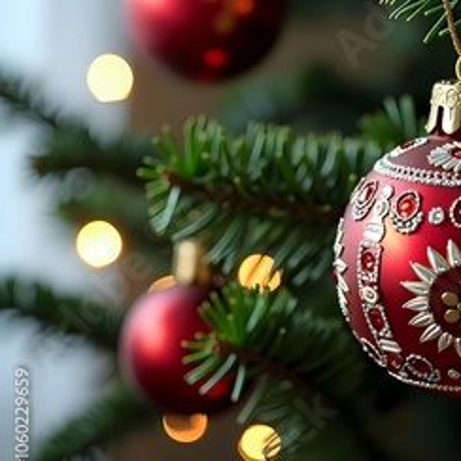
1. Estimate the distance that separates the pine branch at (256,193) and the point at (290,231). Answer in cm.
2.2 cm
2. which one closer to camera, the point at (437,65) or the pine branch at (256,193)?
The pine branch at (256,193)
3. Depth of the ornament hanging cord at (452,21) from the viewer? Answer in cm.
53.9 cm
